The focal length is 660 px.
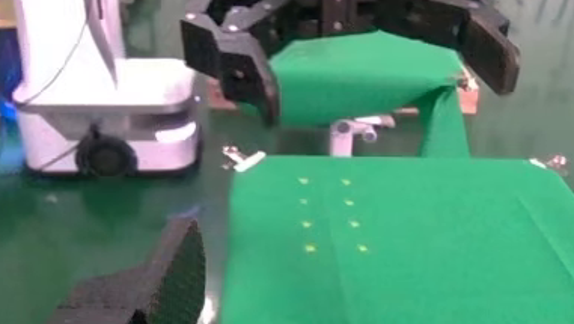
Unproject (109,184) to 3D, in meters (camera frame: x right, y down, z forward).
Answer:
(-0.529, 0.071, 2.073)

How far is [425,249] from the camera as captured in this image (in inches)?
35.45

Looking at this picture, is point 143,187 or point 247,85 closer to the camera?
point 247,85

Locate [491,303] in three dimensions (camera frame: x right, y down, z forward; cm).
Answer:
(26.0, 17.9, 79.9)

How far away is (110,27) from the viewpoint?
2038 mm

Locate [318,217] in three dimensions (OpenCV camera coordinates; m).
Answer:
(0.050, 0.084, 0.981)

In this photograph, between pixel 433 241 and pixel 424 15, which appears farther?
pixel 433 241

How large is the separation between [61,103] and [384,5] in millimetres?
1832

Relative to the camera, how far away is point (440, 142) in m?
1.535

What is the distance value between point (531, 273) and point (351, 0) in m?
0.658

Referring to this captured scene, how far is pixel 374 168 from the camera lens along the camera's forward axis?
1098 mm

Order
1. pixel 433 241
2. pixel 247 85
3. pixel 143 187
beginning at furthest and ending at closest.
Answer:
pixel 143 187 > pixel 433 241 > pixel 247 85

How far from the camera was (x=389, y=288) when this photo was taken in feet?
2.732

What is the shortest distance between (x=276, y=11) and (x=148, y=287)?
187mm

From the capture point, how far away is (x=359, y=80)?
1.565 m

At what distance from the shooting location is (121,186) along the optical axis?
2.069 meters

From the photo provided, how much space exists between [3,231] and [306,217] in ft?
3.970

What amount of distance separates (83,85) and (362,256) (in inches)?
54.09

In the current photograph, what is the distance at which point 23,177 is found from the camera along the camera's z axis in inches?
84.32

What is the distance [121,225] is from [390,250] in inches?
45.49

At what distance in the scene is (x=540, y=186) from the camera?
1.032 meters

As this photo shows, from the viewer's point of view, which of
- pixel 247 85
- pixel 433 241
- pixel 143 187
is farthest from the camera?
pixel 143 187
